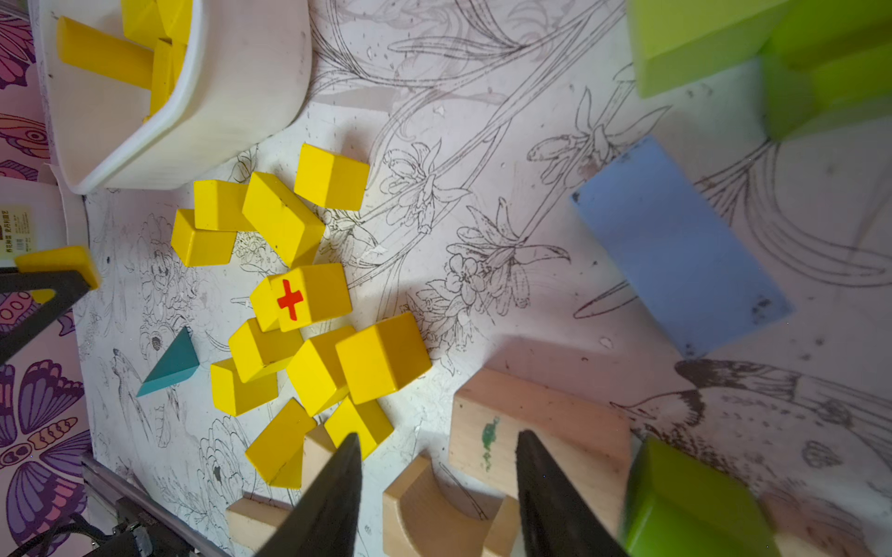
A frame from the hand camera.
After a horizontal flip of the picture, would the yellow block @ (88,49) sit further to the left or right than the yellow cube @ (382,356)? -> right
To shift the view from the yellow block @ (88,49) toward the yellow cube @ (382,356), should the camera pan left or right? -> right
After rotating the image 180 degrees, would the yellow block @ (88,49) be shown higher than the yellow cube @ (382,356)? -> no
